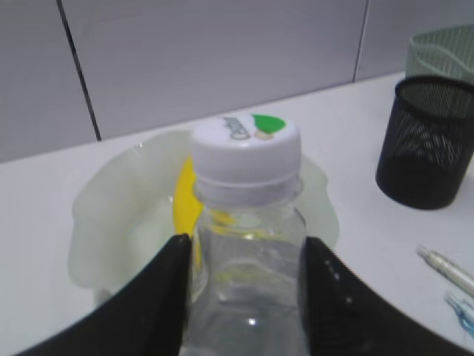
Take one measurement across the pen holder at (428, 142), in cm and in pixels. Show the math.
Real size ≈ 12.7 cm
Opposite edges: (414, 207), (443, 78)
Size in pixels = sqrt((443 - 414)^2 + (207 - 78)^2) = 132 px
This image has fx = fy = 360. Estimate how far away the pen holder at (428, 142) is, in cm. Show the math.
Distance from the camera = focal length * real size / size in pixels = 360 * 12.7 / 132 = 34.6 cm
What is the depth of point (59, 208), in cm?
36.5
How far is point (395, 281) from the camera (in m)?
0.29
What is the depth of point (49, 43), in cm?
38.6
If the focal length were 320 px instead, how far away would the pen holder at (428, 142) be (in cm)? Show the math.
Distance from the camera = focal length * real size / size in pixels = 320 * 12.7 / 132 = 30.8 cm
